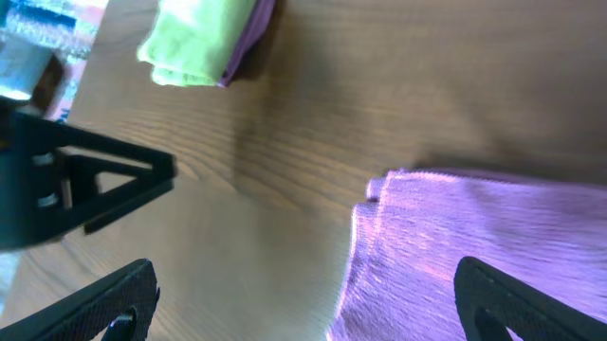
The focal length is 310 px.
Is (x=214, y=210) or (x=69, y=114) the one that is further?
(x=69, y=114)

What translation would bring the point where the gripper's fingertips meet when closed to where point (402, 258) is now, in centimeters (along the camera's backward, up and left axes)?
(-10.3, -2.2, -6.6)

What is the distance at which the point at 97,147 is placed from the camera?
167 mm

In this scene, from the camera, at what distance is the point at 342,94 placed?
0.979ft

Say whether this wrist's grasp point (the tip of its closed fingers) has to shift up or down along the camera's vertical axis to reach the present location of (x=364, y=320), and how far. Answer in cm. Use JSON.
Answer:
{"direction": "down", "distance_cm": 6.3}

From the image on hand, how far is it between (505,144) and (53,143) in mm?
276

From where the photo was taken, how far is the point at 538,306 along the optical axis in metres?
0.064

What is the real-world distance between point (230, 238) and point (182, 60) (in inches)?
8.24

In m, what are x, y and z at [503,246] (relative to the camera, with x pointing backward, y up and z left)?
(-0.163, -0.041, -0.108)

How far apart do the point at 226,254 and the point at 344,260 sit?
14.1cm

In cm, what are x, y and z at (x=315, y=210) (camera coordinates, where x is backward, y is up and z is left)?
(-28.7, -3.9, -1.4)

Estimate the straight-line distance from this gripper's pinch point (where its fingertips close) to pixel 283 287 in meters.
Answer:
0.209

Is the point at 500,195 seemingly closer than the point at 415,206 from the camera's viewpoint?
Yes

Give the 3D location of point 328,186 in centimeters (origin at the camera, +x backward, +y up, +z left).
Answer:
(-28.5, -1.6, -2.6)

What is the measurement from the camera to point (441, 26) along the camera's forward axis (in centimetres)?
25.9

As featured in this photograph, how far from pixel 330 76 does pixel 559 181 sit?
8.08 inches

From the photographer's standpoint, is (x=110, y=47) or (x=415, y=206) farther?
(x=110, y=47)

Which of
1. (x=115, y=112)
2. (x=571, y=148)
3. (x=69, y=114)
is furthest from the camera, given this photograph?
(x=69, y=114)

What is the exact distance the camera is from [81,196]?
0.243 metres

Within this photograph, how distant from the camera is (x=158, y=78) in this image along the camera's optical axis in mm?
361

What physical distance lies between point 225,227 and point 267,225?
0.200 ft

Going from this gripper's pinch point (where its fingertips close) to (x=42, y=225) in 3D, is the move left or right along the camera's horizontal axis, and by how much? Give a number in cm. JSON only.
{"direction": "left", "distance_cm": 12.4}

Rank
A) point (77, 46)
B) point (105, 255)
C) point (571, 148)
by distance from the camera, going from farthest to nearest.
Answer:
point (77, 46), point (105, 255), point (571, 148)

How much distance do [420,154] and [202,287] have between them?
10.65 inches

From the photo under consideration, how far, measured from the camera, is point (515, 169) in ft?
0.686

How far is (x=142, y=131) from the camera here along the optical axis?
491 mm

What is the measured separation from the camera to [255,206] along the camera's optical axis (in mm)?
328
